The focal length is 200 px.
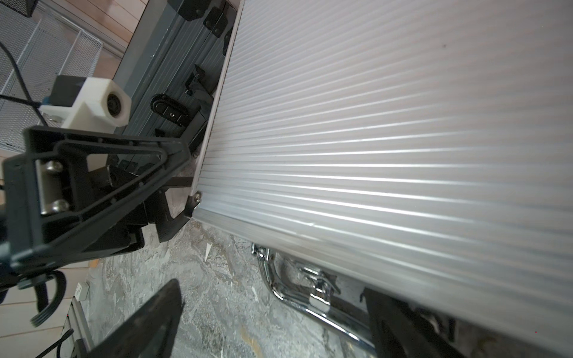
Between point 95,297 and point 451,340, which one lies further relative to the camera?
point 95,297

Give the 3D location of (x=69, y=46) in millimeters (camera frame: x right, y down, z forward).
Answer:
(-546, -322, 528)

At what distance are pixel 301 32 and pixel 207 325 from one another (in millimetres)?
253

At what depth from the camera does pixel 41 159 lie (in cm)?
9.9

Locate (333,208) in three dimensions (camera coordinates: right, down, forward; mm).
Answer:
(25, 12, 85)

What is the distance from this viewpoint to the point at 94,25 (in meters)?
0.594

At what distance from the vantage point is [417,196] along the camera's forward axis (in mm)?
68

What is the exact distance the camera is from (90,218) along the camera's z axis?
0.104 m

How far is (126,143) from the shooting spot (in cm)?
12.1

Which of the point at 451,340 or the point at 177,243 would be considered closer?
the point at 451,340

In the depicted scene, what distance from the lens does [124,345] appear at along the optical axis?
0.199 feet

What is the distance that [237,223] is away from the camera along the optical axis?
12.0 cm

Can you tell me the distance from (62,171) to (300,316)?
165mm

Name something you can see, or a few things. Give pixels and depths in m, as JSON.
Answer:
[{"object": "chrome handle", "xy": [272, 285], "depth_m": 0.161}]

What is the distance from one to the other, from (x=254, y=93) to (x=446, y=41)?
104 millimetres

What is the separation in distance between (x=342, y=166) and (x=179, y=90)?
296mm

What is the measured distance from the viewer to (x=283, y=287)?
0.502ft

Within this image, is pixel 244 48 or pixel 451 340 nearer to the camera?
pixel 451 340
